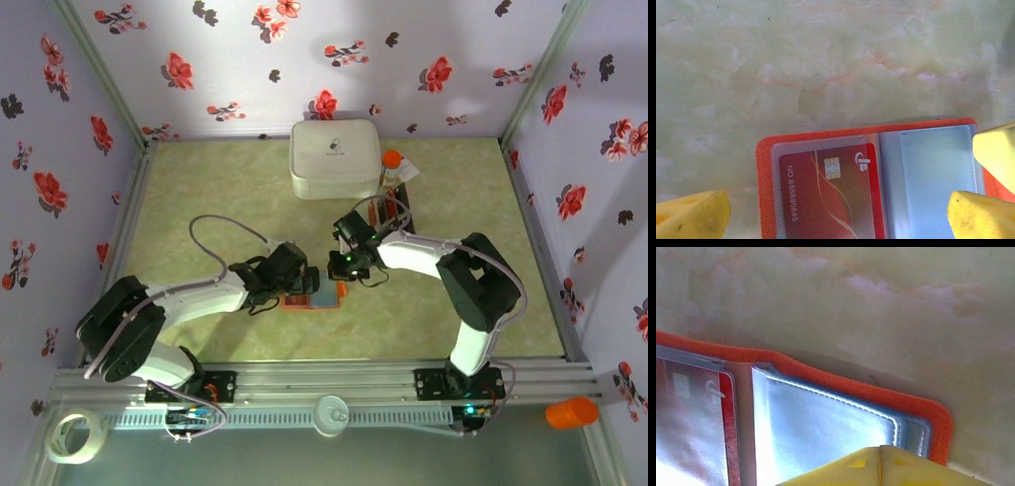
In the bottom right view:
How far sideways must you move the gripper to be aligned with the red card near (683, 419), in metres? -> Left: 0.090 metres
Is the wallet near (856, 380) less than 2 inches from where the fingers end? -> Yes
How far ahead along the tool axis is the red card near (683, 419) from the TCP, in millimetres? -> 44 millimetres
